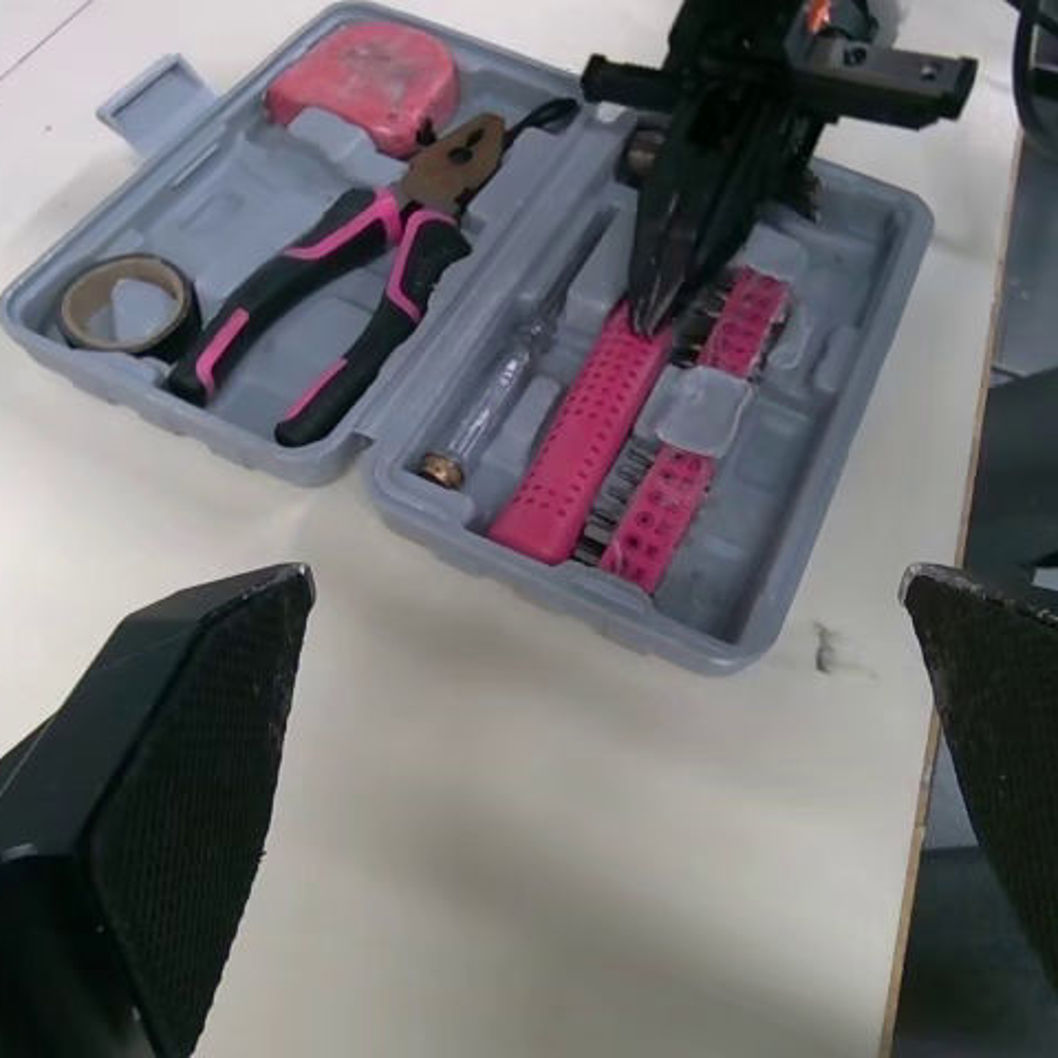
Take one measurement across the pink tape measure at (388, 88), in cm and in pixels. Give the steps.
Physical size ≈ 6.2 cm
Edge pixels: (295, 62), (454, 107)
Size in the image = sqrt((454 - 295)^2 + (107 - 62)^2) = 165 px
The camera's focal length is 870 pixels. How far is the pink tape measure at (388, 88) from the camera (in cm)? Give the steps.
Distance from the camera = focal length * physical size / size in the image = 870 * 6.2 / 165 = 32.7 cm
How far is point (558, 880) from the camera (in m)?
0.205
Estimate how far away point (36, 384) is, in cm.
26.3
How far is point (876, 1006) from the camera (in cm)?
20.0
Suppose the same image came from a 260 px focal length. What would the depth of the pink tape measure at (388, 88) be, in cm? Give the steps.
Distance from the camera = focal length * physical size / size in the image = 260 * 6.2 / 165 = 9.8 cm
